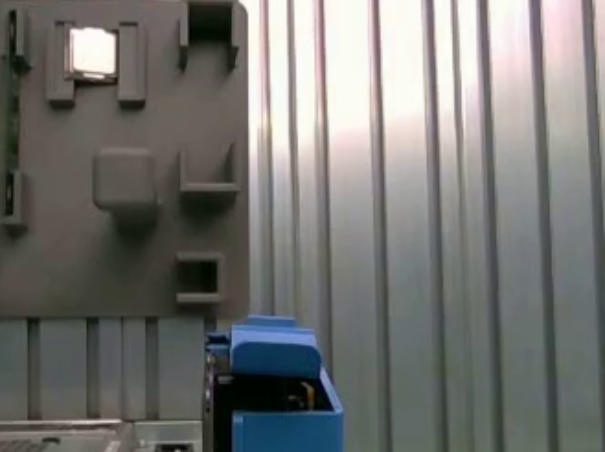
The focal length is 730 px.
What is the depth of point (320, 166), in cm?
50.7
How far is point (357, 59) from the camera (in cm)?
51.1
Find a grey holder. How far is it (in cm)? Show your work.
Position in the image: (94, 114)
Edge pixels: (93, 2), (93, 315)
Apparent span = 315 - 2 = 313 px
Real span: about 21.2 cm
Depth = focal length * real span / apparent span = 730 * 21.2 / 313 = 49.4 cm
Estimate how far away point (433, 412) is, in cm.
49.9
